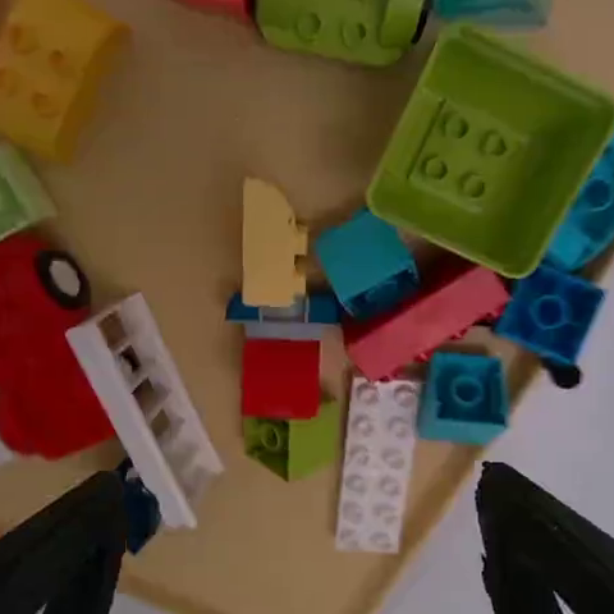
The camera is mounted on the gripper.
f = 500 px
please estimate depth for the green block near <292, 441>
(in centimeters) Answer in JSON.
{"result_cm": 21.9}
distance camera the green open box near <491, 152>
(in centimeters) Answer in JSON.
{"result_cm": 18.0}
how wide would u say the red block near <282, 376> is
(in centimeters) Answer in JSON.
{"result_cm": 3.3}
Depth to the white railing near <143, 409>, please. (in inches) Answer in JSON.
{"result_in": 8.3}
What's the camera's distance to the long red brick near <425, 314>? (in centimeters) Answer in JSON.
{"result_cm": 19.6}
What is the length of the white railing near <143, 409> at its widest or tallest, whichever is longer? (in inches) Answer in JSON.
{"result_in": 3.7}
